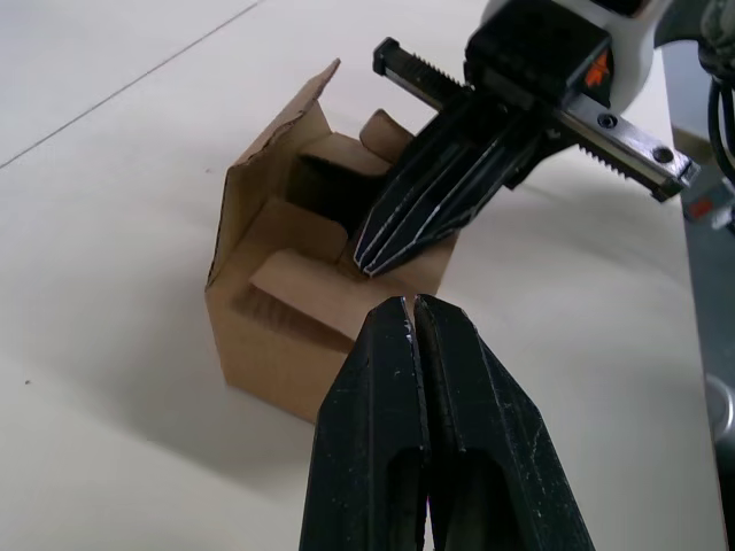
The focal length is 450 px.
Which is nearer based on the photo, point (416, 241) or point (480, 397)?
point (480, 397)

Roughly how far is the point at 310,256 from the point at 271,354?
0.107 ft

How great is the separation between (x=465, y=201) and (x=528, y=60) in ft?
0.160

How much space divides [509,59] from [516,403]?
0.392 ft

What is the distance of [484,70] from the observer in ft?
0.488

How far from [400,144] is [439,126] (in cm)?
1.9

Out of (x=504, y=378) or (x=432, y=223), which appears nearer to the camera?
(x=504, y=378)

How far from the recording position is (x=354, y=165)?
163mm

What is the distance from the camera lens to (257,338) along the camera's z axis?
0.447 feet

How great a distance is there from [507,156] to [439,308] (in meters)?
0.089

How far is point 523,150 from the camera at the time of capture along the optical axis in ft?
0.499

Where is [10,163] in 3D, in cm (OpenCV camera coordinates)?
(-18.1, -5.6, 22.6)

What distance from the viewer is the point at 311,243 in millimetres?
142

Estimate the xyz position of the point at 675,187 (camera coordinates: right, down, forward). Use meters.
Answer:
(0.097, -0.028, 0.141)

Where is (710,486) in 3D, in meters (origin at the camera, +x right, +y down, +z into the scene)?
(0.143, 0.088, 0.186)

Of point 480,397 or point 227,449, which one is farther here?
point 227,449

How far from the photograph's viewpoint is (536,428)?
0.061 meters

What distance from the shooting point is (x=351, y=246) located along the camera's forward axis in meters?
0.141

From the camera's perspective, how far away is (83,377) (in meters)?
0.162

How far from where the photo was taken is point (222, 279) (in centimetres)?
13.3

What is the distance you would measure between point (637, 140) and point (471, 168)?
53 millimetres
